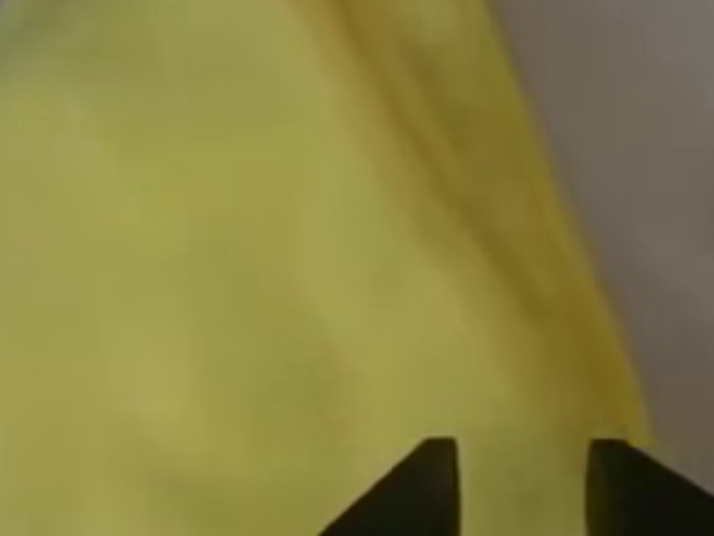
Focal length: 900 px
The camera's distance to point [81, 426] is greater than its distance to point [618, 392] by 0.8 inches.
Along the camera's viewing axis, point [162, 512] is 5.5 inches out.
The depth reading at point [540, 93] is 5.8 inches.
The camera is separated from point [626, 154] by 5.5 inches.
